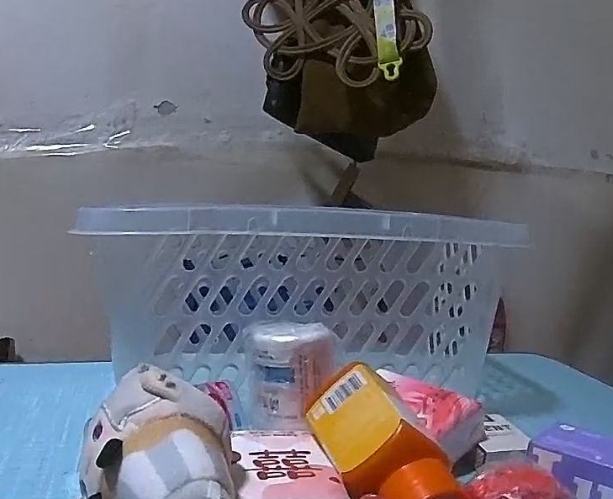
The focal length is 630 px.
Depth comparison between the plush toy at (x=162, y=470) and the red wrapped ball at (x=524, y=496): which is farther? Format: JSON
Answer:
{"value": "red wrapped ball"}
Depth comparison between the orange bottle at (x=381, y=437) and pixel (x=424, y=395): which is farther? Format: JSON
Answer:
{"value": "pixel (x=424, y=395)"}
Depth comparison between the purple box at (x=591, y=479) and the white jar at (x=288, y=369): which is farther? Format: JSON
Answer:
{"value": "white jar"}
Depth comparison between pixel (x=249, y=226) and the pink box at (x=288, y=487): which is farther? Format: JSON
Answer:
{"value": "pixel (x=249, y=226)"}
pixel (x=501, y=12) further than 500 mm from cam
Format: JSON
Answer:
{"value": true}
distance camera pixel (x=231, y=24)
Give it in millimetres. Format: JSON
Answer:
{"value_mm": 1140}
